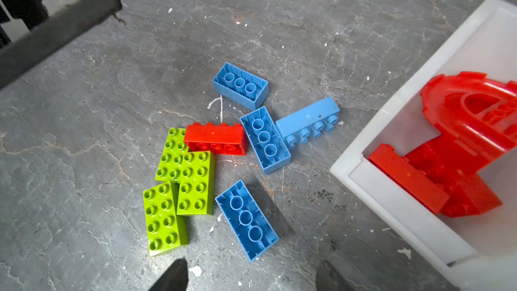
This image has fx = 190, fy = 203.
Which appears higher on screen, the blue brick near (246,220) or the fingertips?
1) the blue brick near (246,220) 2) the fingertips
1) the blue brick near (246,220)
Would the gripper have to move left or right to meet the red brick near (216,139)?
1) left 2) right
1) left
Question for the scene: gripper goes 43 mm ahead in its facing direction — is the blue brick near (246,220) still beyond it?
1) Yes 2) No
1) Yes
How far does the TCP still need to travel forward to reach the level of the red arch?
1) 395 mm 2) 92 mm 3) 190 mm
2) 92 mm
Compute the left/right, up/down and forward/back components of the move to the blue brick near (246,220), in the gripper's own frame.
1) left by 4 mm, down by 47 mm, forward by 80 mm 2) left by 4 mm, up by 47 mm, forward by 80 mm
1) left by 4 mm, down by 47 mm, forward by 80 mm
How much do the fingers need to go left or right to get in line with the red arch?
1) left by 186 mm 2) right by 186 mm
2) right by 186 mm
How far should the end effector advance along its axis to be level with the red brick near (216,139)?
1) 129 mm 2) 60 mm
1) 129 mm
